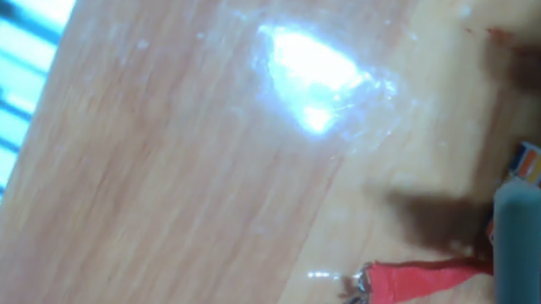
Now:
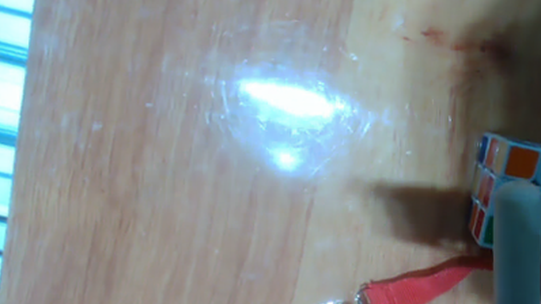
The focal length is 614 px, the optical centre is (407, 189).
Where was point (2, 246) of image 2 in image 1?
[20, 143]
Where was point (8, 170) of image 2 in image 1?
[44, 67]
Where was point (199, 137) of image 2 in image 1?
[241, 80]
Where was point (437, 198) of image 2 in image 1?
[459, 196]
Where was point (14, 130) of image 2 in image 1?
[59, 28]
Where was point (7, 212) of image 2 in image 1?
[33, 109]
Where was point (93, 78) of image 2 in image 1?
out of view
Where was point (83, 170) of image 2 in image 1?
[119, 85]
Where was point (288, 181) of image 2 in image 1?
[318, 144]
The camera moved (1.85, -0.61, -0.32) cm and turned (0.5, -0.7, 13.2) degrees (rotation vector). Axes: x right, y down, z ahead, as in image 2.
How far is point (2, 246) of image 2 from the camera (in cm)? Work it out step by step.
Same point in image 1: (20, 143)
Lens distortion: small
Corrected for the turn = (20, 143) rotated by (-0.5, 0.7, -13.2) degrees = (31, 237)
Disparity in x = 31 - 2 = 29 px
Pixels from centre = 31 - 407 = -376 px
Depth = (focal length * move right - pixels from centre * move ahead) / disparity = (614 * 1.85 - (-376) * (-0.32)) / 29 = (1135.9 - 120.32) / 29 = 1015.58 / 29 = 35.0 cm
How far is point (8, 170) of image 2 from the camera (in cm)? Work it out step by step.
Same point in image 1: (44, 67)
Lens distortion: small
Corrected for the turn = (44, 67) rotated by (-0.5, 0.7, -13.2) degrees = (37, 158)
Disparity in x = 37 - 8 = 29 px
Pixels from centre = 37 - 407 = -370 px
Depth = (focal length * move right - pixels from centre * move ahead) / disparity = (614 * 1.85 - (-370) * (-0.32)) / 29 = (1135.9 - 118.4) / 29 = 1017.5 / 29 = 35.1 cm
